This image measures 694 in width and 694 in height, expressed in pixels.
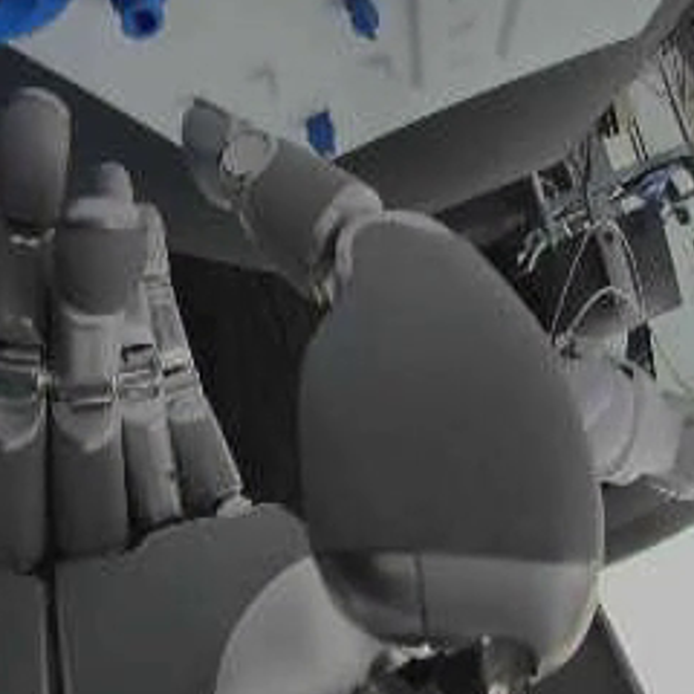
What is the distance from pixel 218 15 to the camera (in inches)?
5.41

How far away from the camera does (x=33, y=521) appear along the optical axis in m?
0.060

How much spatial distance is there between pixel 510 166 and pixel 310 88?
1.484 feet

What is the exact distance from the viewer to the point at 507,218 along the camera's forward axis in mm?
1444

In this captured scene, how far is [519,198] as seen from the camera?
54.14 inches

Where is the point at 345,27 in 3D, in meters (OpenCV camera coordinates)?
(0.005, -0.131, 0.175)

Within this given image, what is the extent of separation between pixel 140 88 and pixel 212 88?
4.0cm

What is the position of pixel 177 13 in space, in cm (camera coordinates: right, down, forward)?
(-6.6, -11.2, 12.6)

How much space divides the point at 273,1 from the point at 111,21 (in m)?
0.072

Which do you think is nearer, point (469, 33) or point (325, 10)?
point (325, 10)

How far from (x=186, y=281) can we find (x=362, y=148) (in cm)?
70.2

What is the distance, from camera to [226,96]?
193mm

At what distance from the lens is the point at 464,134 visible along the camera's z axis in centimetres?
38.6

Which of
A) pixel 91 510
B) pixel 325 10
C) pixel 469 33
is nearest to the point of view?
pixel 91 510

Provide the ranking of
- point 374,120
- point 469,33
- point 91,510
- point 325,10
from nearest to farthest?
1. point 91,510
2. point 325,10
3. point 469,33
4. point 374,120

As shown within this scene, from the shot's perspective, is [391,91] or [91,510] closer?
[91,510]

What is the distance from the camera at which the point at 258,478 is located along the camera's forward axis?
3.622ft

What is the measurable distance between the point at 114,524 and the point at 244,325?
117.4 cm

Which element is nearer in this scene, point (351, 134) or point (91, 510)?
point (91, 510)

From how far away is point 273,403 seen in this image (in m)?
1.299

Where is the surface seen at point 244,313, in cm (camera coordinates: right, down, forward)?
(-32.9, -8.4, 122.2)

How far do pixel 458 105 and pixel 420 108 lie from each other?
0.053 m

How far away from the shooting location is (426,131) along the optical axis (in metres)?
0.351
